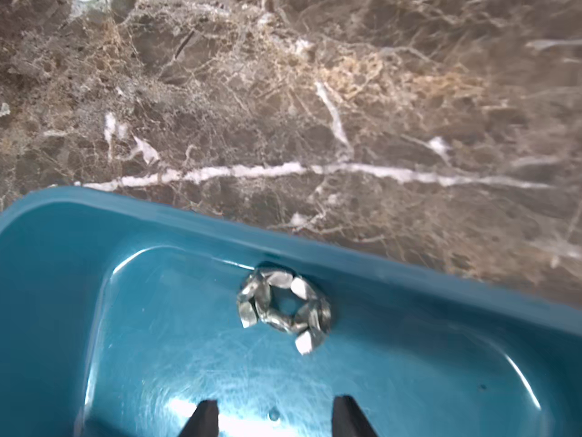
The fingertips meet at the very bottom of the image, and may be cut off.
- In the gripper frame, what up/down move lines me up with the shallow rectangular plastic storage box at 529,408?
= down: 0.027 metres
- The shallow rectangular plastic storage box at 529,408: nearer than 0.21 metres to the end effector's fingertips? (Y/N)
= Y
